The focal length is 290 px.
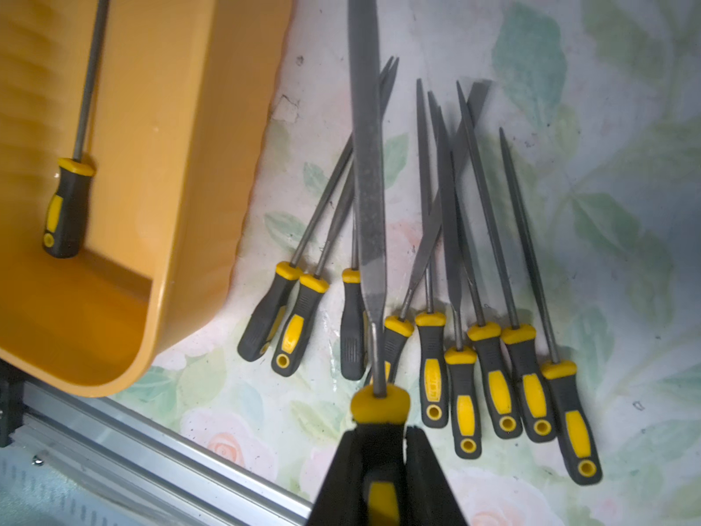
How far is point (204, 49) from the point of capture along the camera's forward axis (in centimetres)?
10.8

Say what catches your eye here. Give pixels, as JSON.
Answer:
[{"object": "flat file", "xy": [369, 191]}]

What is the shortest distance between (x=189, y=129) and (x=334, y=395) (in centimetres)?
15.4

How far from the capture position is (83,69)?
7.64 inches

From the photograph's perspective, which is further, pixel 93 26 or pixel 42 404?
pixel 42 404

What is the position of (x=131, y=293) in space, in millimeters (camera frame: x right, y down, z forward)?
(-146, 20, 210)

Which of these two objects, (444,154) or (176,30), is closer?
(444,154)

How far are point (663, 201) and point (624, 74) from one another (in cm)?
5.8

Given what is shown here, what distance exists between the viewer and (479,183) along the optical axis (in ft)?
0.485

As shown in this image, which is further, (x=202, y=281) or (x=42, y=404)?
(x=42, y=404)

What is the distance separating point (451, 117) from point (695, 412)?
190 mm

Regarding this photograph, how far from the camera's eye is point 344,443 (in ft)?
0.277

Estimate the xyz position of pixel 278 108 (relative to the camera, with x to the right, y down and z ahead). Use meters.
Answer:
(-0.040, -0.081, 0.172)

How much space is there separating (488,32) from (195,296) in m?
0.189

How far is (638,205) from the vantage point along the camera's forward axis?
13.2 cm

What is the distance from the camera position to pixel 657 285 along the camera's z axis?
0.441 ft

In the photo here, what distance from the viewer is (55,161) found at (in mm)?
206

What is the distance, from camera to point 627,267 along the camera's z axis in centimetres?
13.7
